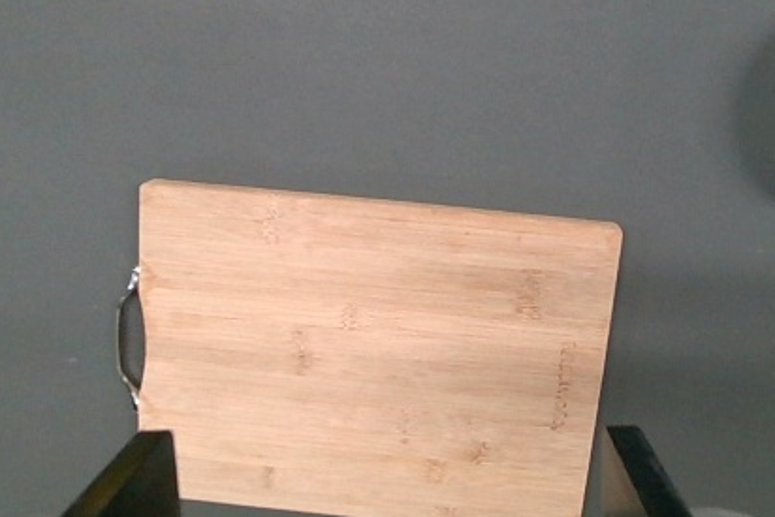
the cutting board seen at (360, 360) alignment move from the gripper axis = 2 in left; 3 in down
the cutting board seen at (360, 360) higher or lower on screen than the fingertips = higher
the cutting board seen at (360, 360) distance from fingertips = 14 in
